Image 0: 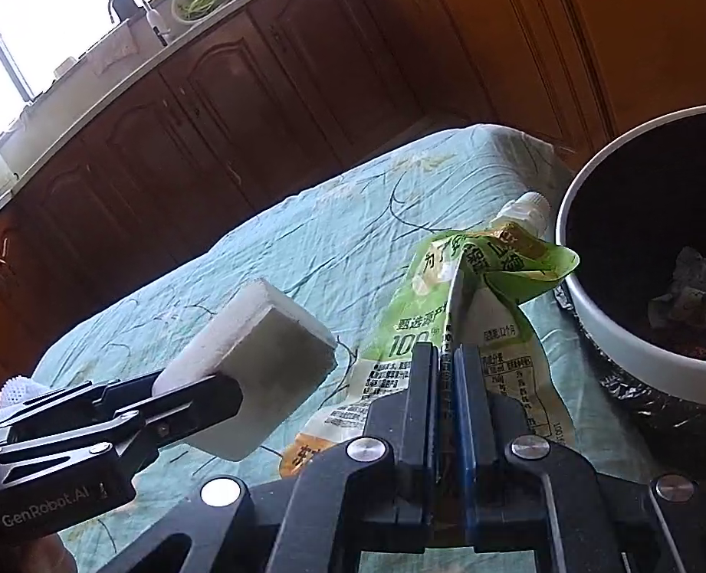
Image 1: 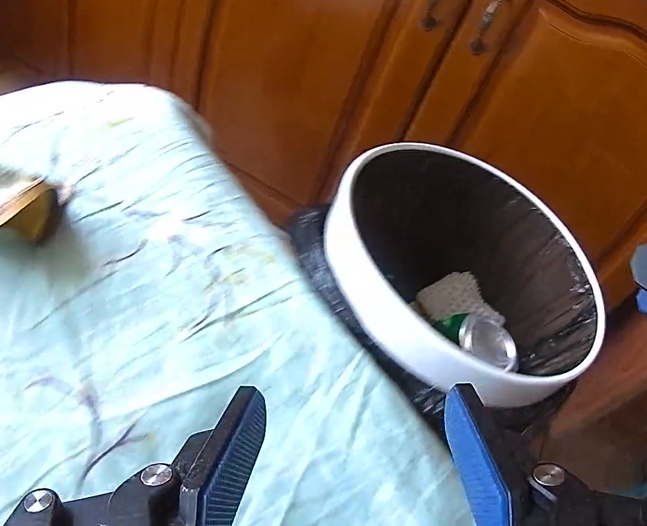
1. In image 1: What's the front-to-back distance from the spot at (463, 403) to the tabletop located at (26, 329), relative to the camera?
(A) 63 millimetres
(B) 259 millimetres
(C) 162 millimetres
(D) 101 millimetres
(A)
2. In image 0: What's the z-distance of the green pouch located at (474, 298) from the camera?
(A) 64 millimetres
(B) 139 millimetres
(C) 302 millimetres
(B)
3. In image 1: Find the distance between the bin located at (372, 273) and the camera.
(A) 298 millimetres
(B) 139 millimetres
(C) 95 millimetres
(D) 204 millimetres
(D)
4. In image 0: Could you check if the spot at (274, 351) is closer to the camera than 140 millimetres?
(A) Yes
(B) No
(B)
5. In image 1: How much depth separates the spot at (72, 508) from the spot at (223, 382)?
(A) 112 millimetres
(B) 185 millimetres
(A)
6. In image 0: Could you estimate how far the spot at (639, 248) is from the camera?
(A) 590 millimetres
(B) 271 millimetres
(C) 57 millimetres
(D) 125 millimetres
(B)
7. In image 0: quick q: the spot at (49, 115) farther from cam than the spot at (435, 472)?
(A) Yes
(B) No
(A)
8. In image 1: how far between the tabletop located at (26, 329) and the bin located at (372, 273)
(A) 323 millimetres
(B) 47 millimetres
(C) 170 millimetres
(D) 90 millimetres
(C)
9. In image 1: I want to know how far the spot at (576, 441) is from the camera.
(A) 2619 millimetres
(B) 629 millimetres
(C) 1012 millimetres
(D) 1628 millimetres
(B)
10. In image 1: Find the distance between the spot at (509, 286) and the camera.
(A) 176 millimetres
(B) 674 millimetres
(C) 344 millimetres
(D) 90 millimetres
(C)
